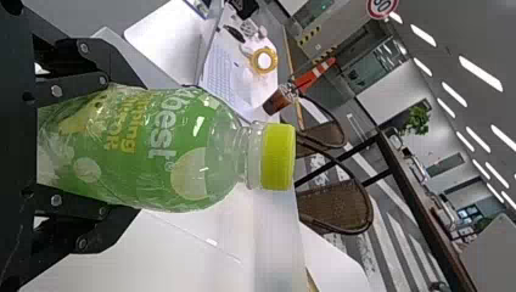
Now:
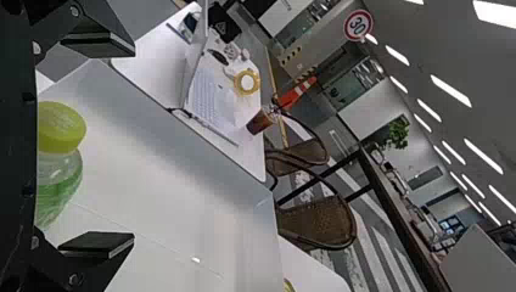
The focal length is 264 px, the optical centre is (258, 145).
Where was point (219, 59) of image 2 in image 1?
[236, 35]
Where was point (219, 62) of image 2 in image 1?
[235, 39]
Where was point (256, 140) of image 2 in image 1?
[272, 121]
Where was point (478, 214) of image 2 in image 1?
[499, 204]
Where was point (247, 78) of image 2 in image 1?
[264, 56]
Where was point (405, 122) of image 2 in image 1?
[427, 106]
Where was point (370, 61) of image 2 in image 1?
[393, 42]
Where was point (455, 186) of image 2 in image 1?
[477, 175]
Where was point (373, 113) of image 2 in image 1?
[393, 97]
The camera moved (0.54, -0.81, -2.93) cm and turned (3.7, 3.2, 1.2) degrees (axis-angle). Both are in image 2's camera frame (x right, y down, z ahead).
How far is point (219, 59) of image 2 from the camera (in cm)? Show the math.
Same point in image 1: (236, 35)
Lens distortion: small
With the camera's turn undone = (236, 35) rotated by (-3.7, -3.2, -1.2) degrees = (220, 55)
Shift in y = 55 − 59 = -4 px, too small to triangulate
Estimated depth ≈ 129.8 cm
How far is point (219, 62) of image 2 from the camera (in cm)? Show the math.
Same point in image 1: (235, 39)
Lens distortion: small
With the camera's turn undone = (235, 39) rotated by (-3.7, -3.2, -1.2) degrees = (219, 58)
Shift in y = 58 − 62 = -4 px, too small to triangulate
Estimated depth ≈ 129.9 cm
